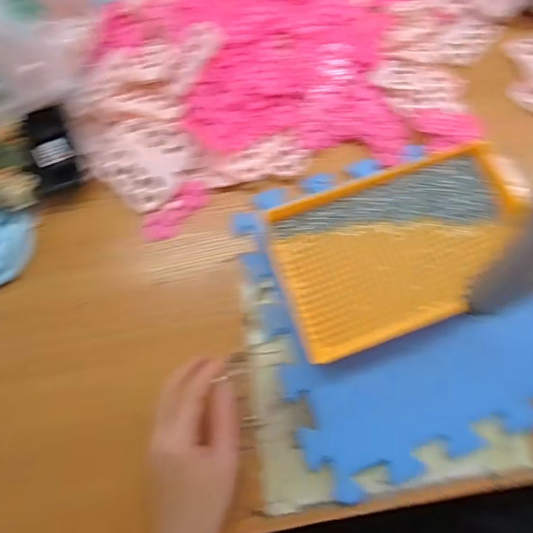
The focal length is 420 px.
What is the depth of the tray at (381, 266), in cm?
41.4
